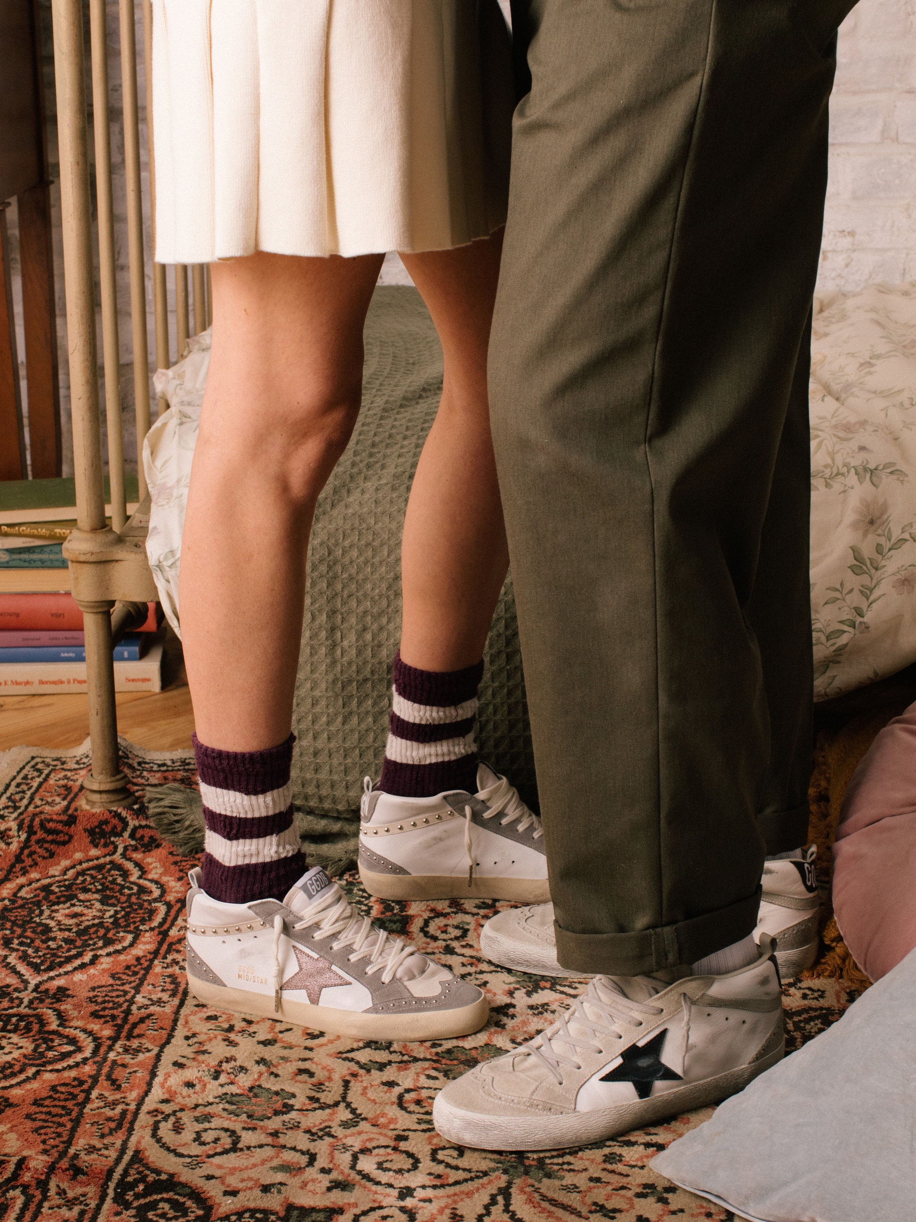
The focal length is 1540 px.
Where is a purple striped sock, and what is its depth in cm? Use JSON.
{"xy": [248, 823], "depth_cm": 129.0}
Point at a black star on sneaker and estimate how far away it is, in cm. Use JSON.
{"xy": [644, 1066], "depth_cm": 116.6}
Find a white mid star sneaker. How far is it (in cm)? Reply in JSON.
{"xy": [621, 1061], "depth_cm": 116.5}
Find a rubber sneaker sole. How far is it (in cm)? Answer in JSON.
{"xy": [591, 1121], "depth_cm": 115.0}
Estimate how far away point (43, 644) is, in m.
2.272
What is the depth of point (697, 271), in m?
1.043
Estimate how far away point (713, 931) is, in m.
1.131
